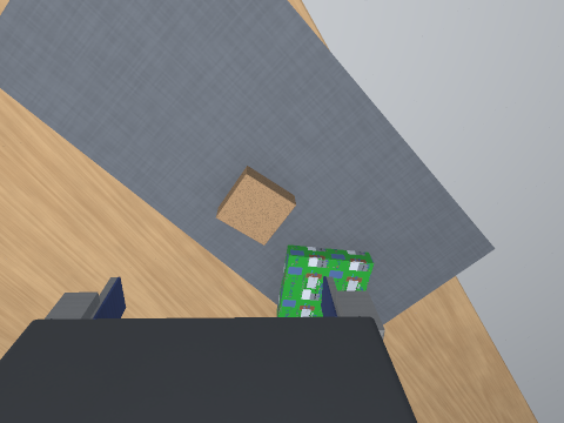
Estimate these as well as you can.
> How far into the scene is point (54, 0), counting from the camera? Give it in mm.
393 mm.
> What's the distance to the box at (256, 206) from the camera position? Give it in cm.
47.8 cm.
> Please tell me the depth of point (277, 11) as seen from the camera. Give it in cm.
40.9 cm.
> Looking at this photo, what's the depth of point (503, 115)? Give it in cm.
117.3 cm.
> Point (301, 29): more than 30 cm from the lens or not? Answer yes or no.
Yes.
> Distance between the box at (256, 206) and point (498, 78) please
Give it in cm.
101.9 cm.
